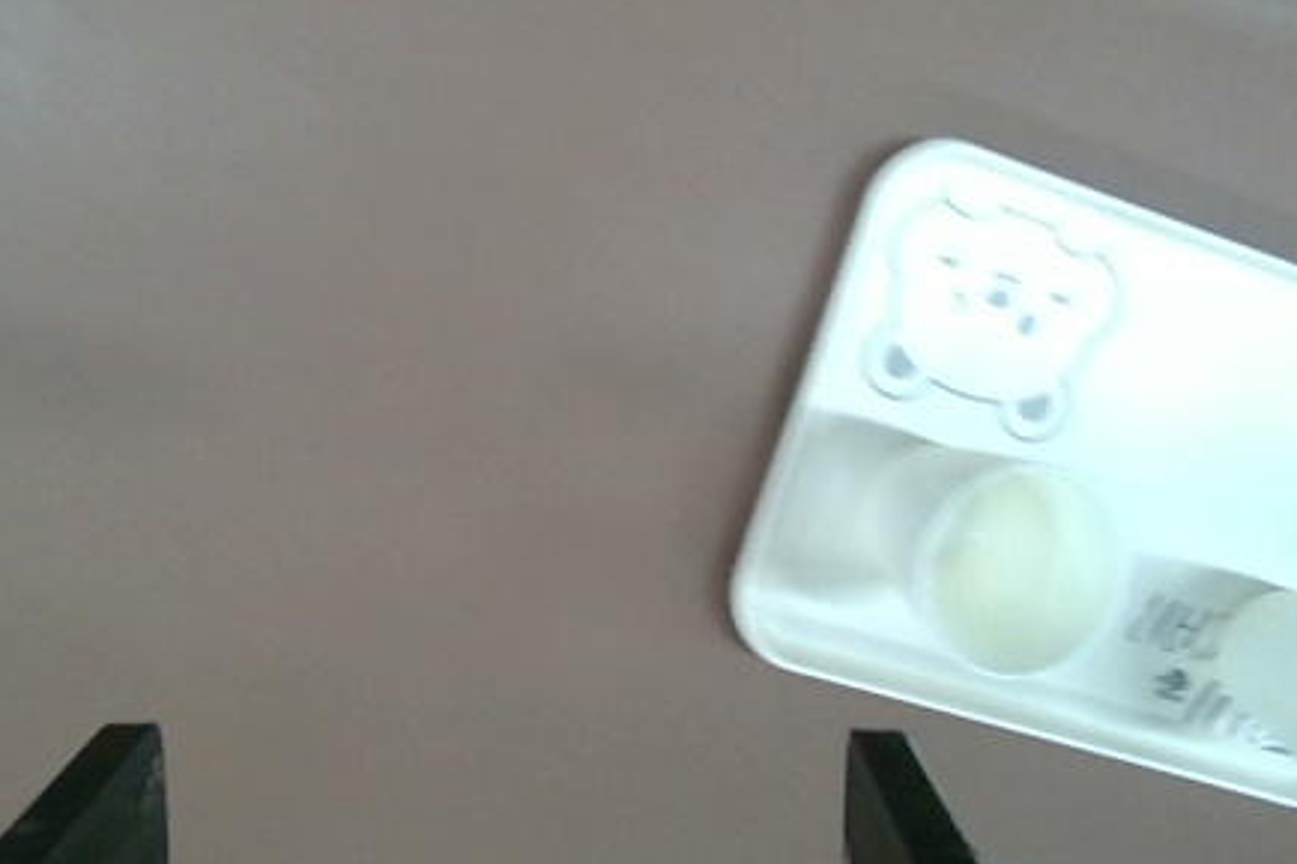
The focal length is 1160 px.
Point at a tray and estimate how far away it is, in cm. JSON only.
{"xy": [1274, 423], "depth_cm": 48.8}
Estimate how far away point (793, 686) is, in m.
0.48
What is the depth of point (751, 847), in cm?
48.6
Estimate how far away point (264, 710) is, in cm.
45.5
